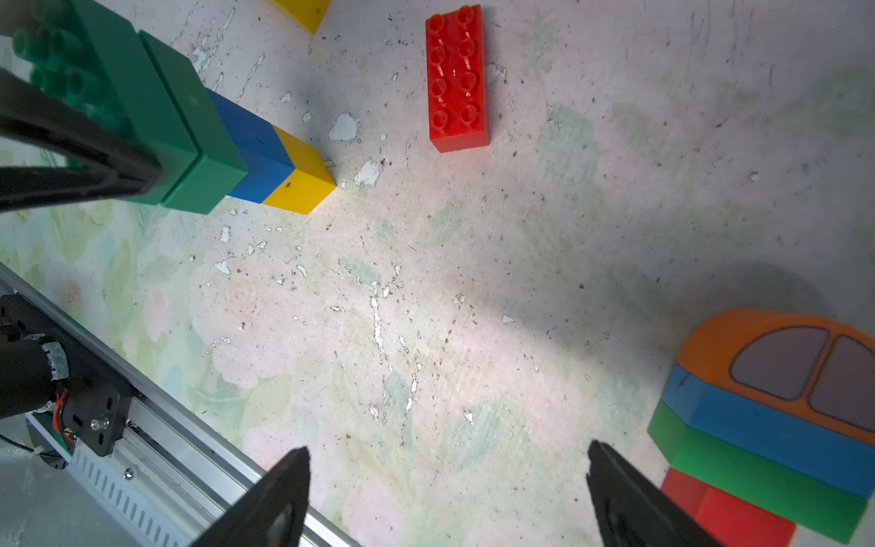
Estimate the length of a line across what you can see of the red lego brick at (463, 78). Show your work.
True size ≈ 3.2 cm
Edge pixels: (427, 80), (485, 77)
Size in the image = sqrt((485 - 427)^2 + (80 - 77)^2) = 58 px
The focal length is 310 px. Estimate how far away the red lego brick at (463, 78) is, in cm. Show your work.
Distance = focal length * true size / size in the image = 310 * 3.2 / 58 = 17.1 cm
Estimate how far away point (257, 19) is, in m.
0.230
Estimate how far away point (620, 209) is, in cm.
16.5
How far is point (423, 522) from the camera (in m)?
0.203
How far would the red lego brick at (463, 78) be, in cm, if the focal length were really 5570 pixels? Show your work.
Distance = focal length * true size / size in the image = 5570 * 3.2 / 58 = 307.3 cm
